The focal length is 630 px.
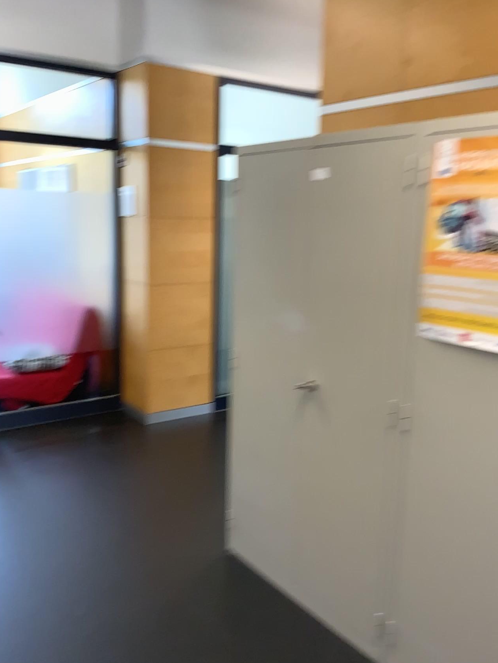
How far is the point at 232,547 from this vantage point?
2.95m

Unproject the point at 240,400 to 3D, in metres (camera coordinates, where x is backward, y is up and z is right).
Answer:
(-2.77, -0.31, -0.04)

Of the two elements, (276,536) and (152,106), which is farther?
(152,106)

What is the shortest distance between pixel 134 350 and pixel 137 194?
1167 millimetres

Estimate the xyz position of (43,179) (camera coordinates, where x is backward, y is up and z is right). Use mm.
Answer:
(-4598, 1119, -1516)

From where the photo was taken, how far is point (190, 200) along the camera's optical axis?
4.84 meters

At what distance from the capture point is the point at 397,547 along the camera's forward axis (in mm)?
2131

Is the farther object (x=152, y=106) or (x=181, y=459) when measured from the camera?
(x=152, y=106)

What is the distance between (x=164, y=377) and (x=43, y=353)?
93 centimetres

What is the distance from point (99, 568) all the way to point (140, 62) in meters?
3.36

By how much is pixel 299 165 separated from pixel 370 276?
0.55 metres

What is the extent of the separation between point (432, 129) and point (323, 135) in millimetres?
905

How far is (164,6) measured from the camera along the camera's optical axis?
4421 mm

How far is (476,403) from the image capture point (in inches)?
72.3

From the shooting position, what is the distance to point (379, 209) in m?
2.07

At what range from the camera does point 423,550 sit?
6.69 ft

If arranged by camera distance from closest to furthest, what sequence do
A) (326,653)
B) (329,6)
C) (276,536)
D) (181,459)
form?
1. (326,653)
2. (276,536)
3. (329,6)
4. (181,459)

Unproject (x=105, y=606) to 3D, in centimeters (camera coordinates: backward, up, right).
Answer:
(-257, -114, -59)

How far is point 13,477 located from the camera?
3800 millimetres

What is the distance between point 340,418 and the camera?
7.52ft

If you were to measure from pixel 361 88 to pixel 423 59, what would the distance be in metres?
0.32

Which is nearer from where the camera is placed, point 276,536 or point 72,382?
point 276,536

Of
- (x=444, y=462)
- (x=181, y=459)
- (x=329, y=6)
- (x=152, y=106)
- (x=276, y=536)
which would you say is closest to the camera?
(x=444, y=462)
